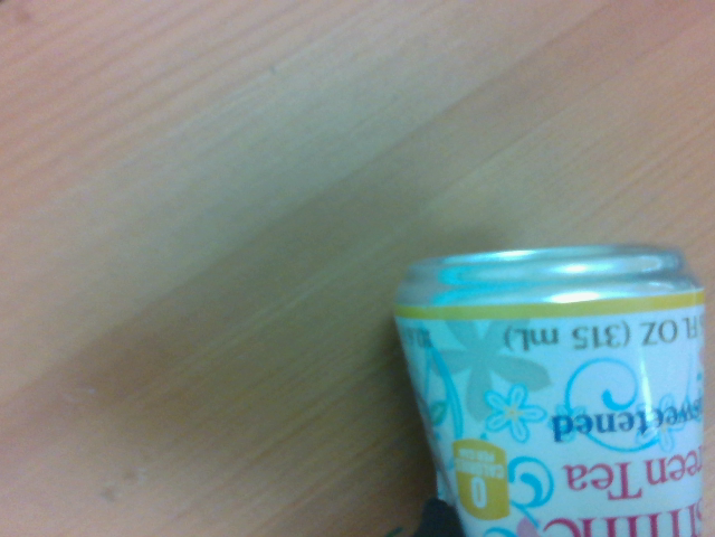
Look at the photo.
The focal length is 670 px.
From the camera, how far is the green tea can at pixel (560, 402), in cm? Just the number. 9.9
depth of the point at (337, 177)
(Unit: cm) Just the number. 13.6
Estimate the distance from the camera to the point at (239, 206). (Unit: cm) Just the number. 13.5
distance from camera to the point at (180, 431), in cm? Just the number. 13.3
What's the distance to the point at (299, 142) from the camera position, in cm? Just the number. 13.6
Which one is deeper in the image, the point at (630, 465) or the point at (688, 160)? point at (688, 160)
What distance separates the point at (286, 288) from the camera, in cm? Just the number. 13.5
